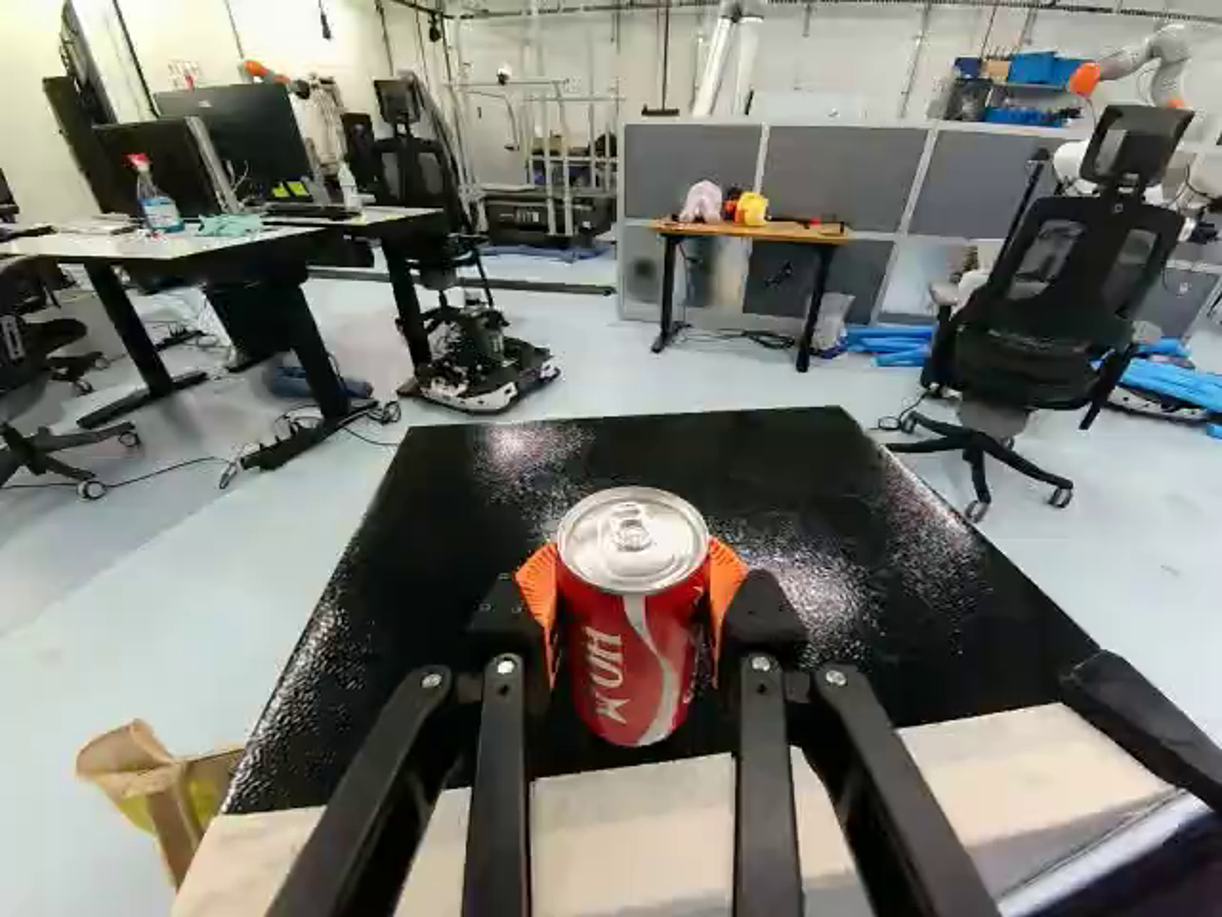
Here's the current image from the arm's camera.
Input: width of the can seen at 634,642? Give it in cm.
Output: I'd say 4.6 centimetres.
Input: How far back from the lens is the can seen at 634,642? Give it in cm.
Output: It's 16.0 centimetres away.
